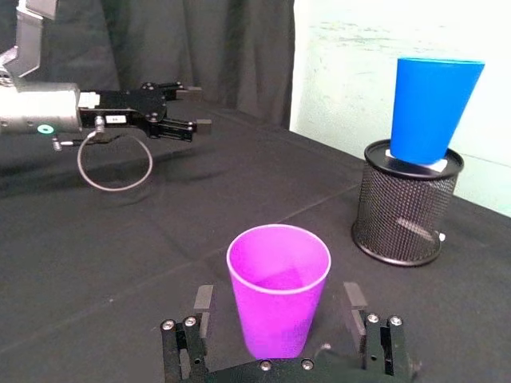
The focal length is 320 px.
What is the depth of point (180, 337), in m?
0.14
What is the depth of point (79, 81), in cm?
71.6
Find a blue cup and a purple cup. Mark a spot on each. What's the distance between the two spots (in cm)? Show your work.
Blue cup: at (433, 87), depth ≈ 23.2 cm
Purple cup: at (279, 263), depth ≈ 23.3 cm
Difference across the image ≈ 17.4 cm
Depth difference = 23.3 - 23.2 = 0.1 cm
Straight-line distance = √(difference across the image² + depth difference²) = √(17.4² + 0.1²) = 17.4 cm
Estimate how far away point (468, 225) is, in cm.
35.8
